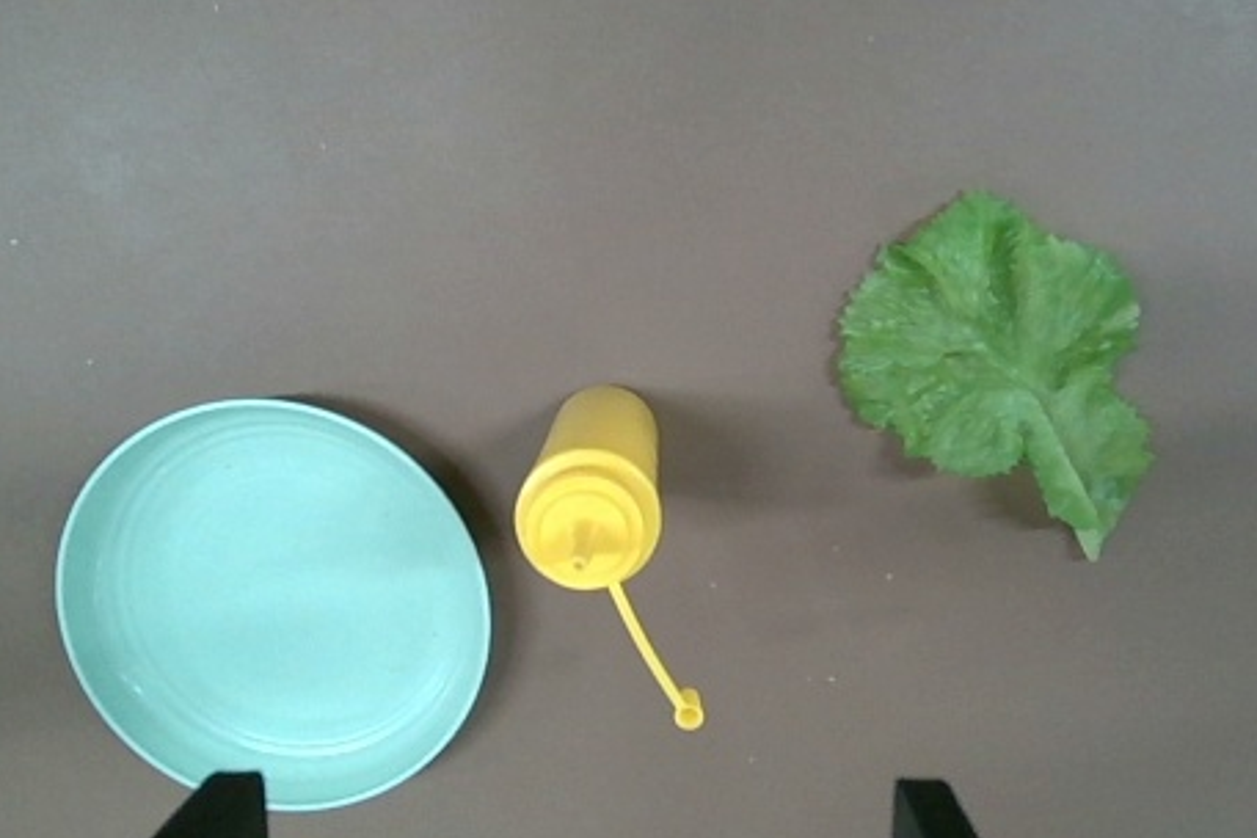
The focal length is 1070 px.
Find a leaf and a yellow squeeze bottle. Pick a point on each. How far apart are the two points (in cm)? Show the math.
Leaf: at (988, 329), depth ≈ 45.8 cm
Yellow squeeze bottle: at (588, 500), depth ≈ 33.3 cm
Gap in the image plane ≈ 17.5 cm
Depth gap = 45.8 - 33.3 = 12.5 cm
Distance = sqrt(gap in the image plane^2 + depth gap^2) = sqrt(17.5^2 + 12.5^2) = 21.5 cm
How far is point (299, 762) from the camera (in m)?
0.508
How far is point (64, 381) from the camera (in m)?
0.486
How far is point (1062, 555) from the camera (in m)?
0.488
